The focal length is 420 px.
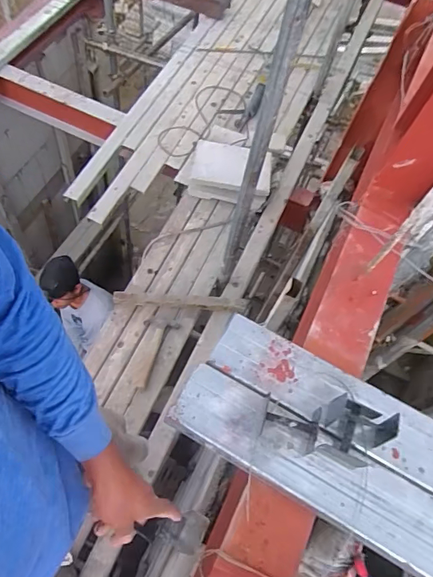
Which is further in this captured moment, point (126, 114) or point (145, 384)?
point (126, 114)

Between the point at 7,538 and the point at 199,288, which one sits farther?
the point at 199,288

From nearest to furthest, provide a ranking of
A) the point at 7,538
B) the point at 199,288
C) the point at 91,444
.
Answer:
the point at 7,538, the point at 91,444, the point at 199,288

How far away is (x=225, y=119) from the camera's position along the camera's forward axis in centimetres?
232.2

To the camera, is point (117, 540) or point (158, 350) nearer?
point (117, 540)

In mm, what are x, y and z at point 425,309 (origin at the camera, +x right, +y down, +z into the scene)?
(625, 67, 1337)

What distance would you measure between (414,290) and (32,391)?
1134 mm

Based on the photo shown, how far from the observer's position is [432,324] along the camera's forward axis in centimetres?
131.1

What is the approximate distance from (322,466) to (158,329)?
1140 millimetres

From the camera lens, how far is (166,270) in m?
1.822

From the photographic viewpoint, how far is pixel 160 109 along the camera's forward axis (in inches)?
92.54

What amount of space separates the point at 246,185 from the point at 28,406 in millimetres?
1018

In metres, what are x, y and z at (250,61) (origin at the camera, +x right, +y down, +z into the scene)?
(0.191, -1.346, 2.588)

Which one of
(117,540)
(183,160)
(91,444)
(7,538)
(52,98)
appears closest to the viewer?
(7,538)

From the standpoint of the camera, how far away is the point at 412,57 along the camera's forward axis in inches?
55.55

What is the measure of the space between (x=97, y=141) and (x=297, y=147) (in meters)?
1.141

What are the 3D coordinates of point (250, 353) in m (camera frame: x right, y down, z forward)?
(0.052, 0.103, 0.669)

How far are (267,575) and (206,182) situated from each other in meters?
1.687

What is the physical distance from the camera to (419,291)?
127.5cm

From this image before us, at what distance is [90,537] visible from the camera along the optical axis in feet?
4.049

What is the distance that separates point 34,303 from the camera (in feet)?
1.443

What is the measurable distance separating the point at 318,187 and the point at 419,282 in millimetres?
926

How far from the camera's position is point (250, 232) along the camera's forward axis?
1971 mm
